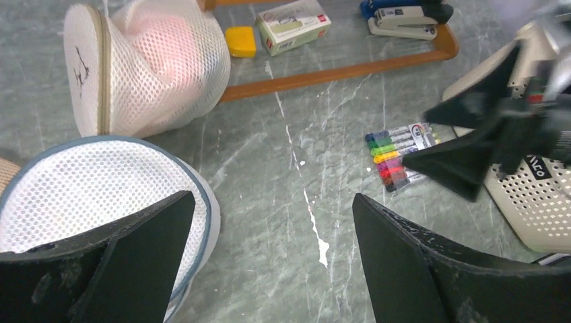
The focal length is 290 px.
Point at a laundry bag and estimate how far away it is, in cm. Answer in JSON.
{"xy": [147, 55], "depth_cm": 29.4}
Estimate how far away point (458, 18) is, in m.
0.647
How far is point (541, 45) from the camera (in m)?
0.377
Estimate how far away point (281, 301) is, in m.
0.374
